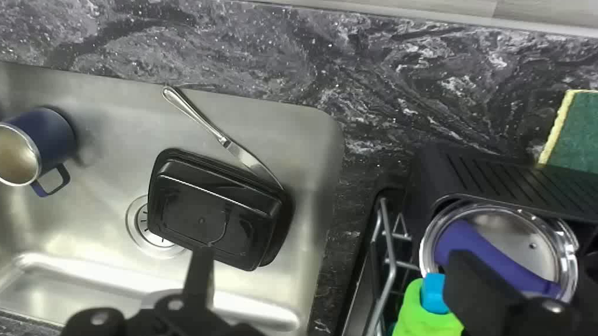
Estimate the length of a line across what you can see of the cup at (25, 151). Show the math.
True size: about 11.9 cm
Endpoints: (14, 186), (40, 108)
Size in pixels = sqrt((40 - 14)^2 + (186 - 108)^2) = 82 px
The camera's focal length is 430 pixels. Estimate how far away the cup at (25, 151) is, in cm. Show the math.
Depth = focal length * true size / size in pixels = 430 * 11.9 / 82 = 62.4 cm
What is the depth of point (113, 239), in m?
0.74
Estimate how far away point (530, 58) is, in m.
0.36
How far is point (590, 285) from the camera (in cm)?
24.9
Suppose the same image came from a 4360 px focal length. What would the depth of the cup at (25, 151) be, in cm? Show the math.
Depth = focal length * true size / size in pixels = 4360 * 11.9 / 82 = 632.7 cm
